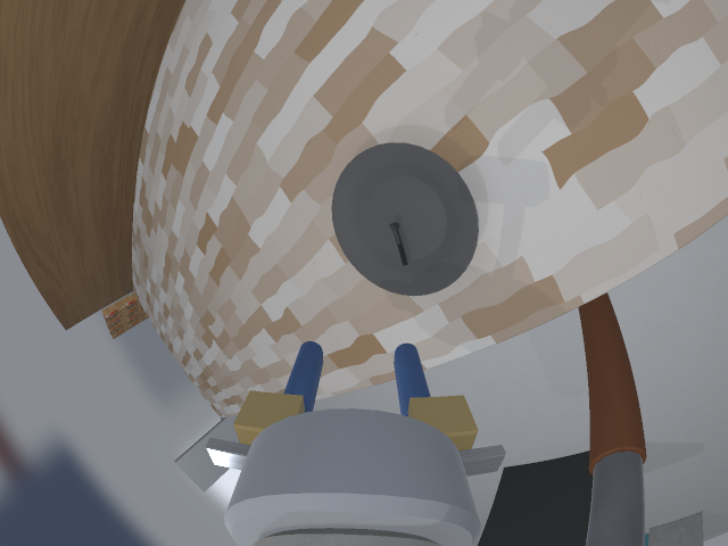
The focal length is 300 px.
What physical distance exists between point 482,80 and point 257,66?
27.5 cm

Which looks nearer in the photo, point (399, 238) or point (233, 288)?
point (399, 238)

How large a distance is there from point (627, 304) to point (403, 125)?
3.615 feet

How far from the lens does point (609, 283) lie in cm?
20.9

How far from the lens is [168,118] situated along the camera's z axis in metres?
0.44

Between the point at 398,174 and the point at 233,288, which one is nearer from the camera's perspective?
the point at 398,174

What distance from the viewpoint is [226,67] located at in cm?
32.2

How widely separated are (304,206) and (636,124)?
0.36m

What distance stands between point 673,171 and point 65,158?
3.070 feet

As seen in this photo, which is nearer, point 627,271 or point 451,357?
point 627,271

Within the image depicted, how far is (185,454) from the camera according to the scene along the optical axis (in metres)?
1.41

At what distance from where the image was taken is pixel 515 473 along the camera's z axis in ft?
4.34

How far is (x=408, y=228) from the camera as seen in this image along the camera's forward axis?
29.2cm

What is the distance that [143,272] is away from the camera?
87.2 centimetres

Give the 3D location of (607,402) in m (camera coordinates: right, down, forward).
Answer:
(0.367, 0.194, 0.310)

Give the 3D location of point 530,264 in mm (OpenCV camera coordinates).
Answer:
(154, -8, 246)

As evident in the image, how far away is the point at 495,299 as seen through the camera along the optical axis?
0.28m
